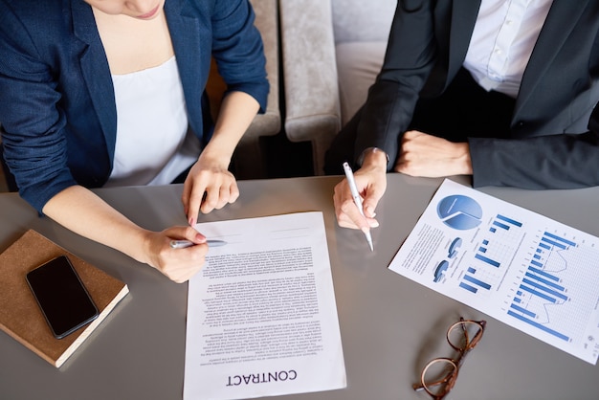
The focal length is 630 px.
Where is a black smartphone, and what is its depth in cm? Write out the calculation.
Pixel: (61, 296)
Endpoints: (45, 263), (77, 328)
Size in pixels = sqrt((77 - 45)^2 + (328 - 263)^2) = 72 px
Actual size ≈ 10.4 cm
Distance = focal length * actual size / size in pixels = 630 * 10.4 / 72 = 91.0 cm
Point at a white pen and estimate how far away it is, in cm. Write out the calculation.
Pixel: (356, 198)
Endpoints: (345, 163), (372, 250)
Size in pixels = sqrt((372 - 345)^2 + (250 - 163)^2) = 91 px
Actual size ≈ 13.4 cm
Distance = focal length * actual size / size in pixels = 630 * 13.4 / 91 = 92.8 cm
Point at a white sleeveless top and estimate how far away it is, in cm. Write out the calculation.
Pixel: (151, 127)
Endpoints: (149, 184), (153, 67)
Size in pixels = sqrt((153 - 149)^2 + (184 - 67)^2) = 117 px
Actual size ≈ 21.4 cm
Distance = focal length * actual size / size in pixels = 630 * 21.4 / 117 = 115.2 cm
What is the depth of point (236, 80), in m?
1.219
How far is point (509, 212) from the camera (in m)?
0.976
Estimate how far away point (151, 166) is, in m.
1.206
